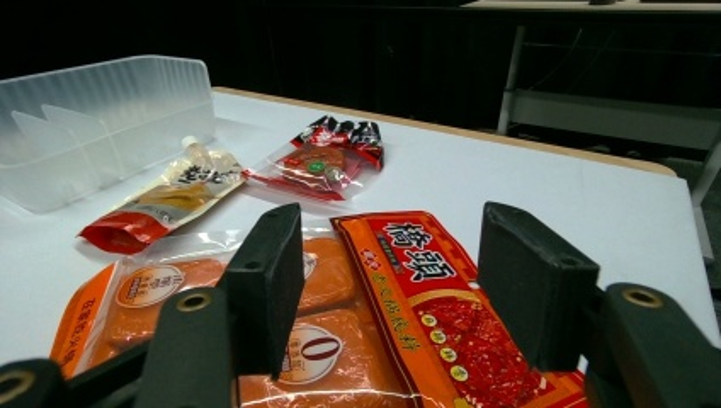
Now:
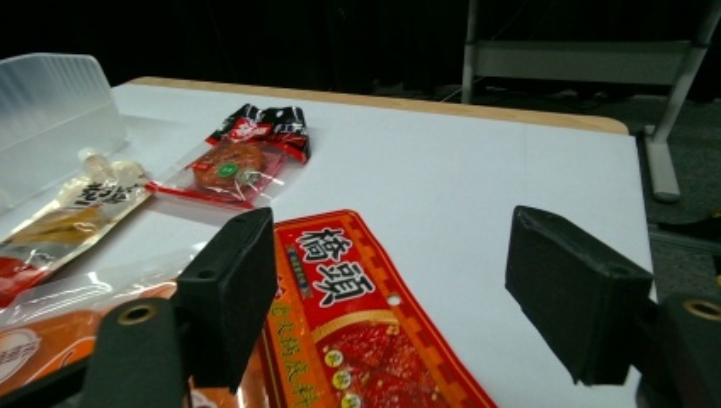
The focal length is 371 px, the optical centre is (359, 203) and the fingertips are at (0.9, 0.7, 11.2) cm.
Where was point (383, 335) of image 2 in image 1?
[469, 309]
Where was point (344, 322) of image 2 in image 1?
[433, 295]
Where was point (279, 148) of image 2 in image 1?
[358, 155]
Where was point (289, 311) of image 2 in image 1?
[387, 281]
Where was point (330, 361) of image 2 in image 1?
[426, 322]
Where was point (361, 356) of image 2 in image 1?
[452, 321]
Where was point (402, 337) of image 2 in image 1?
[485, 312]
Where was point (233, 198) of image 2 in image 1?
[321, 190]
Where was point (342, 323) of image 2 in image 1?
[432, 296]
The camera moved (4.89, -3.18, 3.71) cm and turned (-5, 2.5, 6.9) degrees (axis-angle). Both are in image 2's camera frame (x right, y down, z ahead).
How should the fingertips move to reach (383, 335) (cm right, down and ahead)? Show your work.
Same point in image 1: (469, 309)
Lens distortion: small
Corrected for the turn = (469, 309) rotated by (5, -2.5, -6.9) degrees = (459, 261)
Shift in x = 459 - 383 = 76 px
Pixels from centre = 459 - 359 = 100 px
Depth = (focal length · move right - pixels from centre · move ahead) / shift = (371 · 4.89 - 100 · 3.71) / 76 = (1814.19 - 371) / 76 = 1443.19 / 76 = 19.0 cm
Right of the camera = (x - centre x) · depth / focal length = (383 - 359) · 19.0 / 371 = 1.2 cm
Down from the camera = (y - centre y) · depth / focal length = (335 - 203) · 19.0 / 371 = 6.8 cm
Offset = (right, down, depth) - fingertips = (1.2, 6.8, 19.0) - (0.9, 0.7, 11.2) = (0.3, 6.1, 7.8) cm
Between the fingers? no
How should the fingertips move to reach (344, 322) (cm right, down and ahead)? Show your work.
Same point in image 1: (433, 295)
Lens distortion: small
Corrected for the turn = (433, 295) rotated by (5, -2.5, -6.9) degrees = (424, 252)
Shift in x = 424 - 344 = 80 px
Pixels from centre = 424 - 359 = 65 px
Depth = (focal length · move right - pixels from centre · move ahead) / shift = (371 · 4.89 - 65 · 3.71) / 80 = (1814.19 - 241.15) / 80 = 1573.04 / 80 = 19.7 cm
Right of the camera = (x - centre x) · depth / focal length = (344 - 359) · 19.7 / 371 = -0.8 cm
Down from the camera = (y - centre y) · depth / focal length = (322 - 203) · 19.7 / 371 = 6.3 cm
Offset = (right, down, depth) - fingertips = (-0.8, 6.3, 19.7) - (0.9, 0.7, 11.2) = (-1.7, 5.6, 8.5) cm
Between the fingers? no
